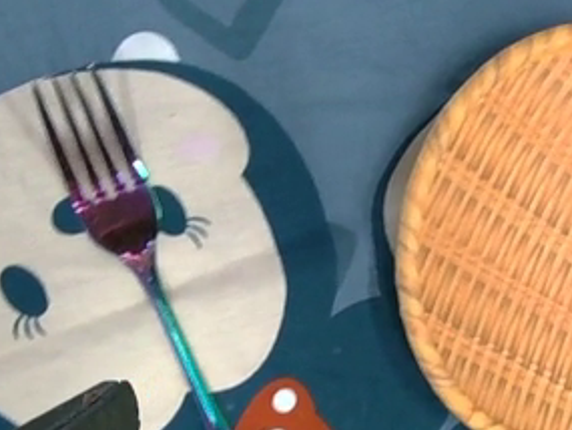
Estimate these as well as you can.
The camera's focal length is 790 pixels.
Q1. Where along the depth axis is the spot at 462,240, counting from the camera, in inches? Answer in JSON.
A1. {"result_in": 11.9}

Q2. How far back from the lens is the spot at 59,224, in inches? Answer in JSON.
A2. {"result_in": 10.9}

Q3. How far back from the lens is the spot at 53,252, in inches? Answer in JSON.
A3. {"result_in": 10.9}

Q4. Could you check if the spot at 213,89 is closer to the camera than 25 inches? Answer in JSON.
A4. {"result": true}

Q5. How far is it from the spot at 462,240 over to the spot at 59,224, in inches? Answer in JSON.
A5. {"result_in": 5.8}

